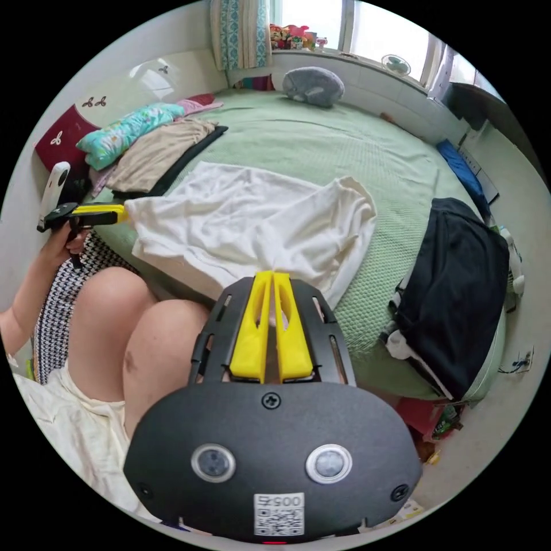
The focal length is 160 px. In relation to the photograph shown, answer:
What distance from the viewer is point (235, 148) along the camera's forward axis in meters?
0.367

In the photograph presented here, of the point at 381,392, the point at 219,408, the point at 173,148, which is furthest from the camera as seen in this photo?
the point at 173,148

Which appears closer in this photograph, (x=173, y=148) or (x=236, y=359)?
(x=236, y=359)

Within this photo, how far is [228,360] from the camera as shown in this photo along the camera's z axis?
62mm

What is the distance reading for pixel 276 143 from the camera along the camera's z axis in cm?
36.0

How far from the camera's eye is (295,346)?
0.068m

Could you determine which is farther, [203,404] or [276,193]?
[276,193]

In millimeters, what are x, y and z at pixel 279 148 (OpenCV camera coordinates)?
(7, -343, 348)

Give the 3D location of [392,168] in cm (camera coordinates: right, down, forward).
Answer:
(34.9, -32.9, 34.2)

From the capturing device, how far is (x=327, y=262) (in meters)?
0.226

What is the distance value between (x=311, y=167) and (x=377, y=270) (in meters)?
0.269

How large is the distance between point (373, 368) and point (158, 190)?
0.605 metres

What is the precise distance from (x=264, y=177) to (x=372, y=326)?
0.346 meters

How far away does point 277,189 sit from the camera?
0.294 meters

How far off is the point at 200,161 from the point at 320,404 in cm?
53.5

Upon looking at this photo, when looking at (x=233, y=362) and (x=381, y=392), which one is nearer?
(x=233, y=362)

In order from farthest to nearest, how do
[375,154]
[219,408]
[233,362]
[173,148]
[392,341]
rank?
1. [375,154]
2. [173,148]
3. [392,341]
4. [233,362]
5. [219,408]

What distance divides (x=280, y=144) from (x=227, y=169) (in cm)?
17.2

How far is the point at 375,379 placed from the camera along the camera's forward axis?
215 mm

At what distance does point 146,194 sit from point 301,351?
47.0cm

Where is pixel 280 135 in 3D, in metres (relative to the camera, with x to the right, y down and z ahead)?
(0.012, -0.444, 0.388)

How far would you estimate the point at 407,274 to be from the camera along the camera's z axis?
221mm

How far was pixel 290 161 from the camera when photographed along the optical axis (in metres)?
0.329
